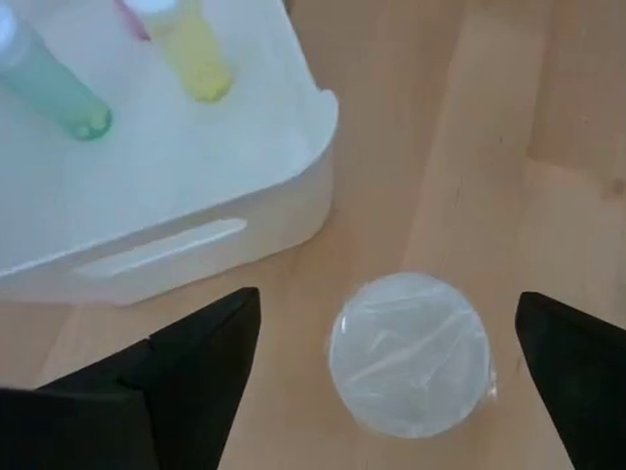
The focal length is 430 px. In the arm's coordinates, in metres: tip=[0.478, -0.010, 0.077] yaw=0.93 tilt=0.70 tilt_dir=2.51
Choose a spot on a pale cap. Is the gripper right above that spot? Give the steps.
Pale cap: pixel (411, 352)
Spot straight below the gripper: (387, 320)
Error right in the image ≈ 0.006 m
Error up in the image ≈ -0.009 m
Image right, in the arm's axes = (cos(yaw), sin(yaw)) = (cos(0.93), sin(0.93)) = (0.598, 0.802)
Image up, in the arm's axes = (-sin(yaw), cos(yaw)) = (-0.802, 0.598)
Move = error right × image right + error up × image up = 0.006 × (0.598, 0.802) + (-0.009) × (-0.802, 0.598) = (0.011, -0.001) m
New position = tip + move = (0.478, -0.010) + (0.011, -0.001) = (0.489, -0.011) m
Length of the move = √(0.011² + (-0.001)²) = 0.011 m
Lined up (within 0.02 m)? 0.011 < 0.02, so yes
